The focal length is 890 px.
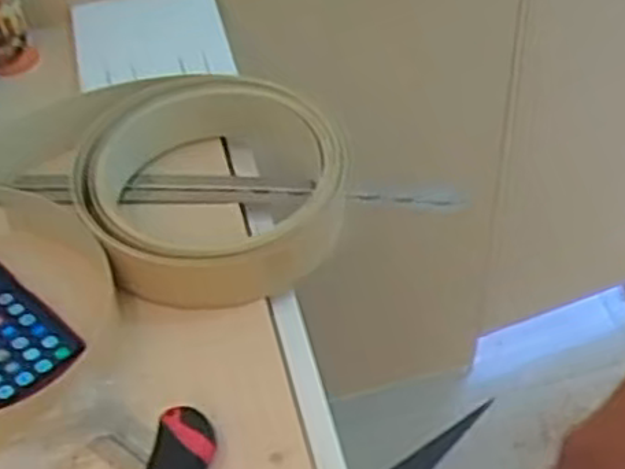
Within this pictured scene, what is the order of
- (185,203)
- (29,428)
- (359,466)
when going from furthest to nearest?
(359,466) > (185,203) > (29,428)

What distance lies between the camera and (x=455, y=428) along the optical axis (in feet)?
4.795

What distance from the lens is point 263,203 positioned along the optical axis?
0.742m

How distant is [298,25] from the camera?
834mm

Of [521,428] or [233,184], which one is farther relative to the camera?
[521,428]

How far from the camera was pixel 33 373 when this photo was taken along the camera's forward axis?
623 mm

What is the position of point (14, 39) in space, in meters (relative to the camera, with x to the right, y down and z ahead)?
(-0.280, -0.183, 0.834)

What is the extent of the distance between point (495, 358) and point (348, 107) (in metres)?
0.699

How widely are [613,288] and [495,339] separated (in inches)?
9.08

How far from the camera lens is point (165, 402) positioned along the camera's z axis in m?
0.607

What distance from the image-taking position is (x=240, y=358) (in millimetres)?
641

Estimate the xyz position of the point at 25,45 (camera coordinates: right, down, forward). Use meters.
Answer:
(-0.271, -0.178, 0.839)

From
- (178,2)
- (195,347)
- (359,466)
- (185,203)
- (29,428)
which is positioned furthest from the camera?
(359,466)

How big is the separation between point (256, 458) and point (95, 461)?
4.16 inches

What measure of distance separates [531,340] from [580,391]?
0.123 m

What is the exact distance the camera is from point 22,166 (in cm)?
79.7

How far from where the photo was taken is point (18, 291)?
0.673m

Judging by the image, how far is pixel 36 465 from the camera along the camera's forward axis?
0.586m

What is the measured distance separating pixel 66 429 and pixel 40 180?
0.264 m

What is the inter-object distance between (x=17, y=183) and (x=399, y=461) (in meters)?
0.889

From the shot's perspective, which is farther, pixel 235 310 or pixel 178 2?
pixel 178 2

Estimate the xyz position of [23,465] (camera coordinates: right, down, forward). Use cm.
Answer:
(-18.8, 15.1, 58.6)

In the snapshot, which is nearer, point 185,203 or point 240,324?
point 240,324
